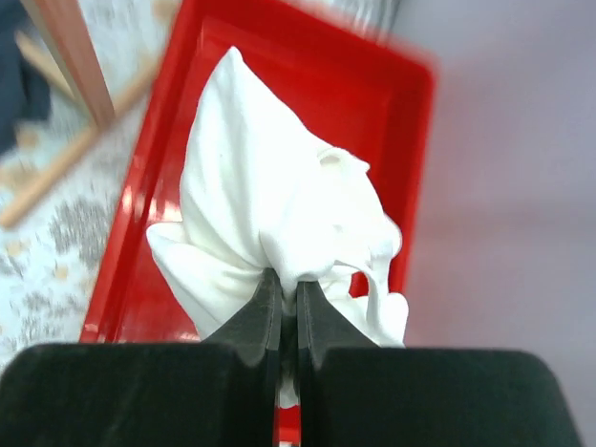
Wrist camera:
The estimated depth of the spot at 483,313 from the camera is 311 mm.
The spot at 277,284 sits 120 mm from the camera.
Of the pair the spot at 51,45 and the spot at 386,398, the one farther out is the spot at 51,45.
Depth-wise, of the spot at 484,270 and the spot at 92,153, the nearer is the spot at 484,270.
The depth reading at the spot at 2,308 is 345 mm.
